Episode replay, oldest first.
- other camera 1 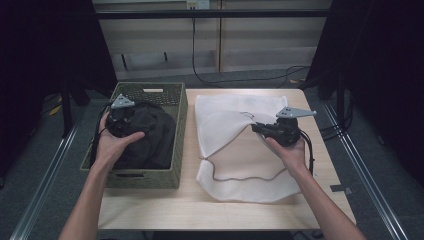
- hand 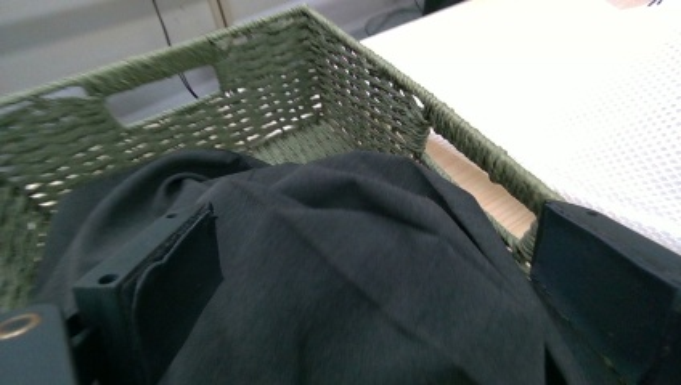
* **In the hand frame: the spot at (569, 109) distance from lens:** 0.338 m.
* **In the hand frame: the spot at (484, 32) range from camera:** 0.429 m.
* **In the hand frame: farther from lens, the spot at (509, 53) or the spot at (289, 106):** The spot at (509, 53).
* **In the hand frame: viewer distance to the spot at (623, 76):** 0.361 m.
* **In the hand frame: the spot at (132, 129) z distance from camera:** 0.265 m.
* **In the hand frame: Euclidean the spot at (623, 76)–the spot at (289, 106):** 0.349 m.
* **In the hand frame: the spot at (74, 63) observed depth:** 1.068 m.
